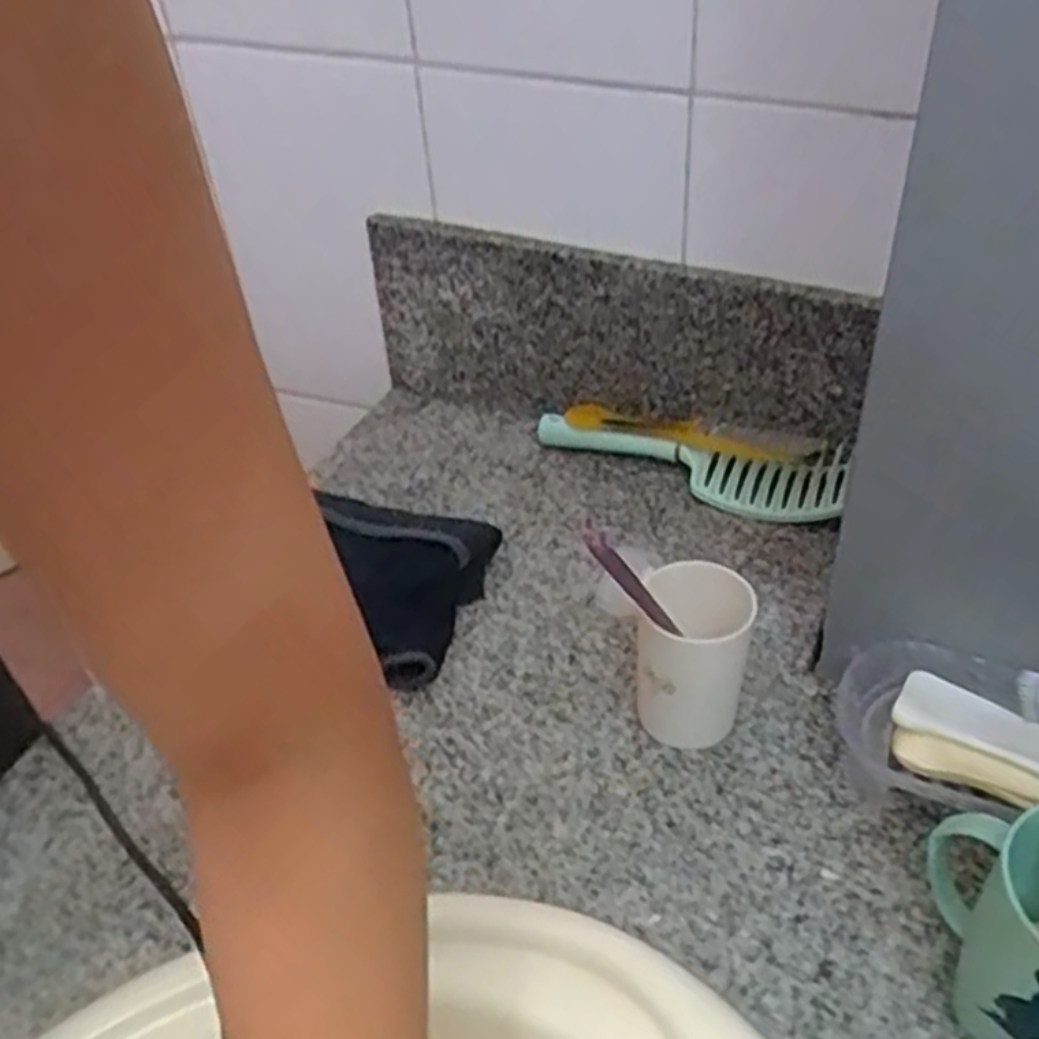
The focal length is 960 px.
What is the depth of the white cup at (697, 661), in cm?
54.8
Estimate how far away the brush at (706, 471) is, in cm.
74.9
